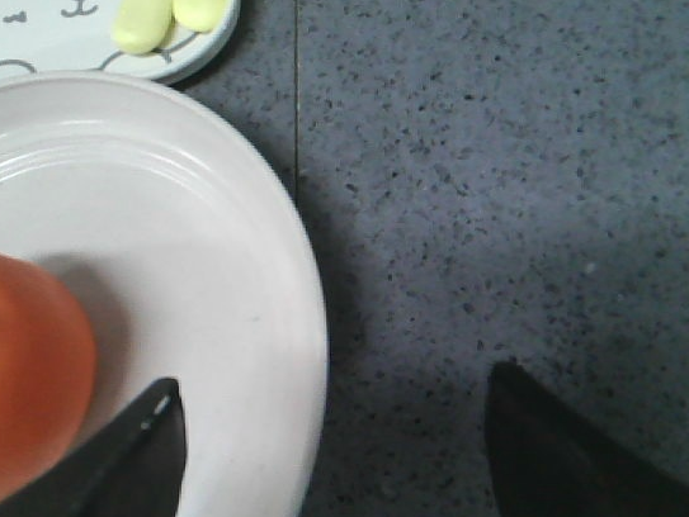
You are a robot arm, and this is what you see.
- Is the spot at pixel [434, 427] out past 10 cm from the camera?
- Yes
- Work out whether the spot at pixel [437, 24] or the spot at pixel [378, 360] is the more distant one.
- That's the spot at pixel [437, 24].
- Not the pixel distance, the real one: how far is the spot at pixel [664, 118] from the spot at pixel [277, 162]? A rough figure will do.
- 12 cm or so.
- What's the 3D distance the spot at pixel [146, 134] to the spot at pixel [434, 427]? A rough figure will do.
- Roughly 13 cm.
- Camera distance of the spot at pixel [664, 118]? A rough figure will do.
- 20 cm.
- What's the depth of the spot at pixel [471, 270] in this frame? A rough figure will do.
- Depth: 19 cm.
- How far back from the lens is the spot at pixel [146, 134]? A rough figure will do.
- Around 21 cm.
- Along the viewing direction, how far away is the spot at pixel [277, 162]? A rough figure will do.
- It's roughly 21 cm from the lens.
